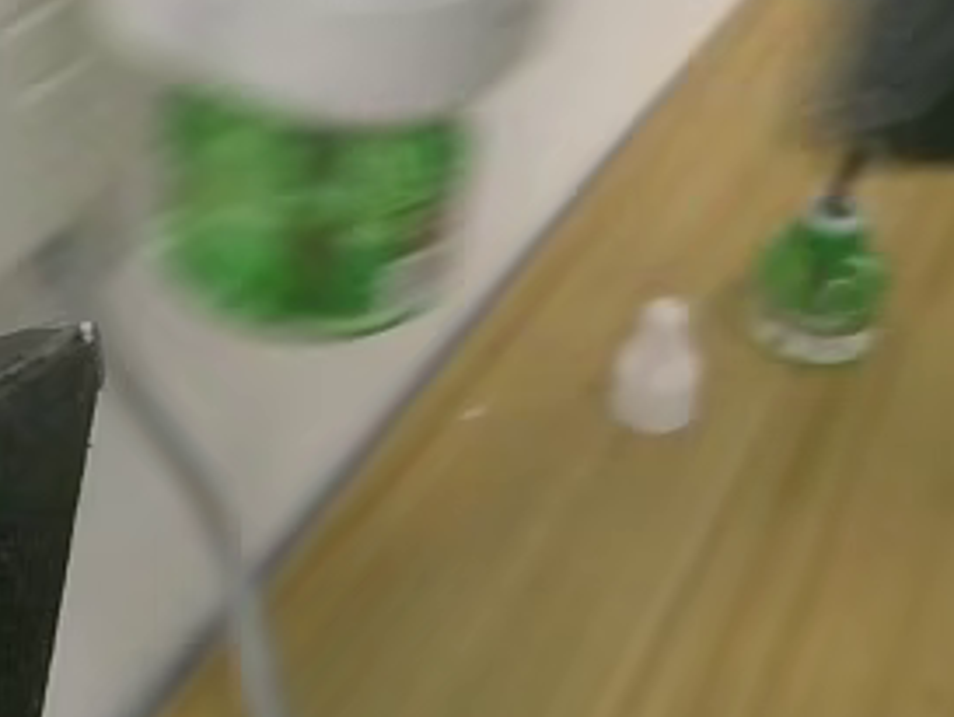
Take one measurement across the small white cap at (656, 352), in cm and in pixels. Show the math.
True size: about 4.0 cm
Endpoints: (656, 302), (656, 435)
Size in pixels = 435 - 302 = 133 px
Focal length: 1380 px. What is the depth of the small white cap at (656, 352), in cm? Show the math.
Distance = focal length * true size / size in pixels = 1380 * 4.0 / 133 = 41.5 cm
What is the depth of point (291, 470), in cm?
36.5
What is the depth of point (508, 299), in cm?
46.4
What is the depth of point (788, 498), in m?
0.397
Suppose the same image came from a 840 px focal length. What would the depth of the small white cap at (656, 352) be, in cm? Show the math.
Distance = focal length * true size / size in pixels = 840 * 4.0 / 133 = 25.3 cm
